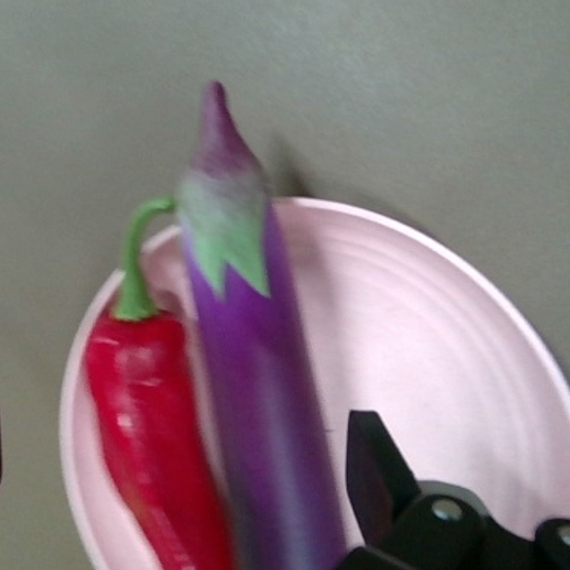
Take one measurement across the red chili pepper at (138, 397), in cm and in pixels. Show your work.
Real size ≈ 3.8 cm
Edge pixels: (96, 405), (192, 389)
Size in pixels = √((192 - 96)² + (405 - 389)²) = 97 px
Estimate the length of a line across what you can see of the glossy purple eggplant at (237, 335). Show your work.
Real size ≈ 3.3 cm
Edge pixels: (201, 342), (301, 324)
Size in pixels = √((301 - 201)² + (342 - 324)²) = 102 px
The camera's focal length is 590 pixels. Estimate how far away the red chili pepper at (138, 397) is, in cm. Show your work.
Depth = focal length × real size / size in pixels = 590 × 3.8 / 97 = 23.1 cm
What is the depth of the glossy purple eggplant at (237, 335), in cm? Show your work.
Depth = focal length × real size / size in pixels = 590 × 3.3 / 102 = 19.1 cm
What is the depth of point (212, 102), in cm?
19.8
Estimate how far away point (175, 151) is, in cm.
26.4
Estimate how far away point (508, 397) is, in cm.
19.9
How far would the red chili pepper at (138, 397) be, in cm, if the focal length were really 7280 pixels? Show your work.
Depth = focal length × real size / size in pixels = 7280 × 3.8 / 97 = 285.2 cm
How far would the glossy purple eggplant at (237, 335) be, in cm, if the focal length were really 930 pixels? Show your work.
Depth = focal length × real size / size in pixels = 930 × 3.3 / 102 = 30.1 cm
